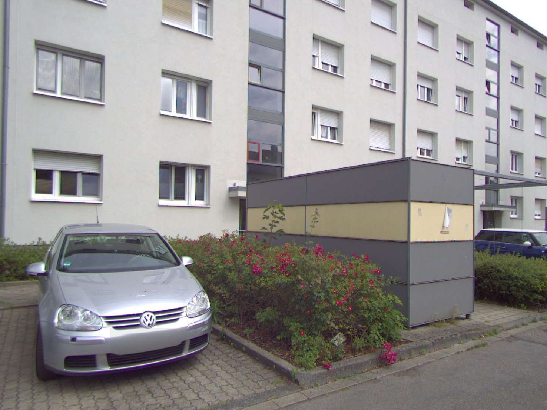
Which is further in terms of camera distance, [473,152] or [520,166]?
[520,166]

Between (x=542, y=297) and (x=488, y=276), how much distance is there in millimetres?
1038

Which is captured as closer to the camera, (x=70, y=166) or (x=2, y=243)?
(x=2, y=243)

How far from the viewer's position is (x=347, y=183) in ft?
19.5

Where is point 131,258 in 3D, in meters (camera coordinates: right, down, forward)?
(-1.95, 0.70, 4.94)

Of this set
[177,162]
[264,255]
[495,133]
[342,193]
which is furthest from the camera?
[495,133]

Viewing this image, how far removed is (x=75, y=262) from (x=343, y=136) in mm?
12747

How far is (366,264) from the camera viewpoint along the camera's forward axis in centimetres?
483

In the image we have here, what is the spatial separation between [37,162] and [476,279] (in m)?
11.1

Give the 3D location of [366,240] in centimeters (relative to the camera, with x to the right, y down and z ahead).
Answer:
(140, 51, 552)

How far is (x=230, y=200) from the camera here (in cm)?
1281

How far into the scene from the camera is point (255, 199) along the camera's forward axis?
8268 mm

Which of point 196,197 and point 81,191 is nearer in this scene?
point 81,191

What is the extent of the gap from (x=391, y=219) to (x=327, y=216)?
1.36m

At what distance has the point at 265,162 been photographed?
538 inches

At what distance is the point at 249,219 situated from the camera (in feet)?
27.9

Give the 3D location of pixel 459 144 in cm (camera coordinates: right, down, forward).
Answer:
(1074, -336, 2144)

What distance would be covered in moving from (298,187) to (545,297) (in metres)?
5.08

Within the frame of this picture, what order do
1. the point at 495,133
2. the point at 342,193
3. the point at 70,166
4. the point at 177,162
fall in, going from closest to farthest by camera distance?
1. the point at 342,193
2. the point at 70,166
3. the point at 177,162
4. the point at 495,133

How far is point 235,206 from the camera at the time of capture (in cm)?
1289

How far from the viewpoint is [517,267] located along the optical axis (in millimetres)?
6840

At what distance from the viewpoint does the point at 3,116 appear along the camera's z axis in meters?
9.20

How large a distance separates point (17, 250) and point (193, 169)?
5702 millimetres
